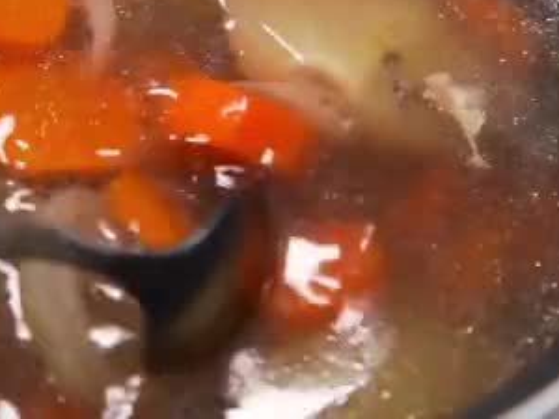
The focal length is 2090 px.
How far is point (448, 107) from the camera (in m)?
0.56
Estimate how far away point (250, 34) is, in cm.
56.1
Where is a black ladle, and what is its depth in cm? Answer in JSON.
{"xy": [157, 280], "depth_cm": 49.9}
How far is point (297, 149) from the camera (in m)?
0.54
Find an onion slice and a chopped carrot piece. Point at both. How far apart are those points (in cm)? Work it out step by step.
Onion slice: at (71, 311), depth ≈ 51.1 cm
Chopped carrot piece: at (49, 116), depth ≈ 54.0 cm
Difference in the image plane ≈ 4.8 cm
Depth difference = 54.0 - 51.1 = 2.9 cm
Total distance = √(difference in the image plane² + depth difference²) = √(4.8² + 2.9²) = 5.6 cm
